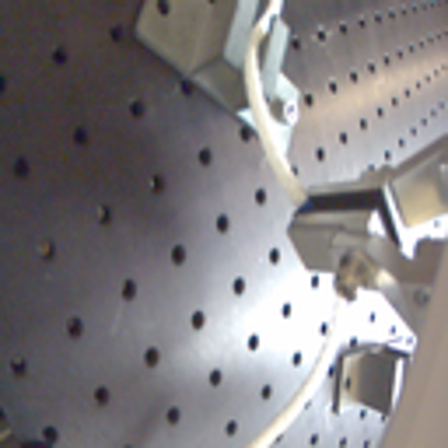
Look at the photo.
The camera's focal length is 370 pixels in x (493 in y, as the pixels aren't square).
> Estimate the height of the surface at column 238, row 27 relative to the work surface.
1.1 inches
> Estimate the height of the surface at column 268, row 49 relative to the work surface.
1.1 inches
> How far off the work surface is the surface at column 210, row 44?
0.6 inches
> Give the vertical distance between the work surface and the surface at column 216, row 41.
0.8 inches
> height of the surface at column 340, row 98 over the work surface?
0.0 inches
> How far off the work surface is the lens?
5.4 inches
